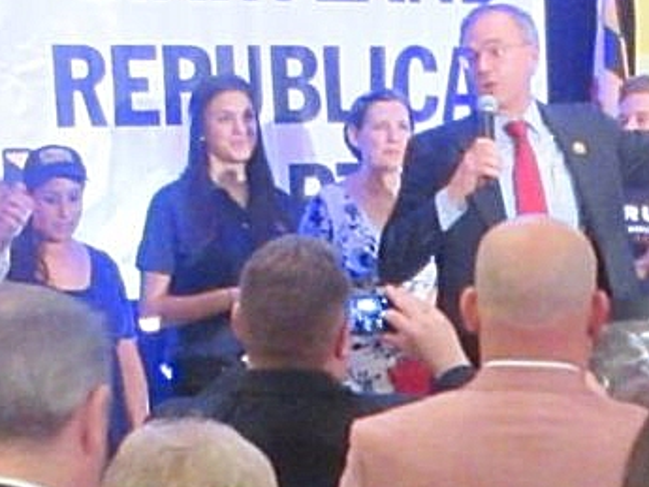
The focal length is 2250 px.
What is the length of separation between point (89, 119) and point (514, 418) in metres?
2.99

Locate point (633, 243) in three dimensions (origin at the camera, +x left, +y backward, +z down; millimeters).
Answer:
(-723, -5362, 0)

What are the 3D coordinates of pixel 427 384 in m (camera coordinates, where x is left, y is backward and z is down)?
(-0.23, -5.09, 0.32)

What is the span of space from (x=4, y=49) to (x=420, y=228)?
107 cm

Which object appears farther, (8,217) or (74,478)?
(8,217)

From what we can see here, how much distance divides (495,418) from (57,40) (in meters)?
2.99

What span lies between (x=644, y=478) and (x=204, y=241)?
3572 millimetres

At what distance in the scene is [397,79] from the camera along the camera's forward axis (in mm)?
5921

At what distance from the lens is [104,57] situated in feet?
17.7

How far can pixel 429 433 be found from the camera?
251 cm

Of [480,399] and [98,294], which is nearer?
[480,399]

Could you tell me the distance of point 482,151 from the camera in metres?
4.93

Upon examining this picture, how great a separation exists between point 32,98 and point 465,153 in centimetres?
105

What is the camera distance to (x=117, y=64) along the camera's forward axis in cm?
544

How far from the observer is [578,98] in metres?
6.29

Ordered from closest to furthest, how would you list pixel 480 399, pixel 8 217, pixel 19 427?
1. pixel 19 427
2. pixel 480 399
3. pixel 8 217

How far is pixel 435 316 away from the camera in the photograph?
336 cm

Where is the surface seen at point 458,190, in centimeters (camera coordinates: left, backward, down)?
(-29, -495, -11)

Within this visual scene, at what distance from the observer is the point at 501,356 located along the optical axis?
2.59m

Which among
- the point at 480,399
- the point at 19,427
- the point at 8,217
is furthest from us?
the point at 8,217

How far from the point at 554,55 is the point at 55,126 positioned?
161 centimetres

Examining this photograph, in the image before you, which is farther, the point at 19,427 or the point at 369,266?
the point at 369,266

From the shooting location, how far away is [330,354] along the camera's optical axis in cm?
303
